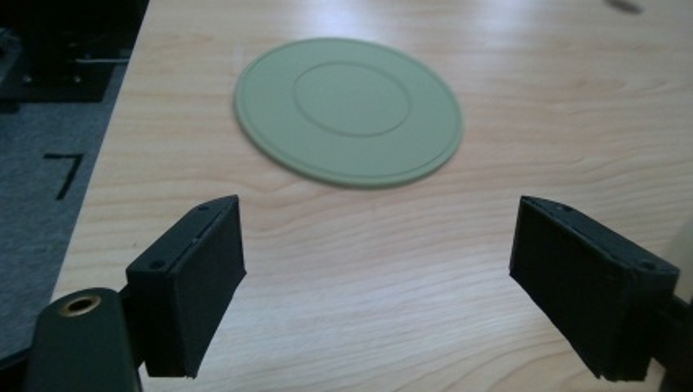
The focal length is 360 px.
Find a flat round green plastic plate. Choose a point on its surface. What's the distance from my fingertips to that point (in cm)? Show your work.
Where the fingertips would meet: pixel (376, 219), depth ≈ 11.4 cm
Flat round green plastic plate: pixel (348, 108), depth ≈ 24.1 cm
Forward = object depth − fingertip depth = 24.1 − 11.4 = 12.7 cm
Right of the fingertips ≈ -0.8 cm
Down from the fingertips ≈ -6.7 cm
Total distance = √(forward² + right² + down²) = √(12.7² + (-0.8)² + (-6.7)²) = 14.4 cm
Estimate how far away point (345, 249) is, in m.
0.180
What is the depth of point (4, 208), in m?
0.838
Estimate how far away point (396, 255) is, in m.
0.182
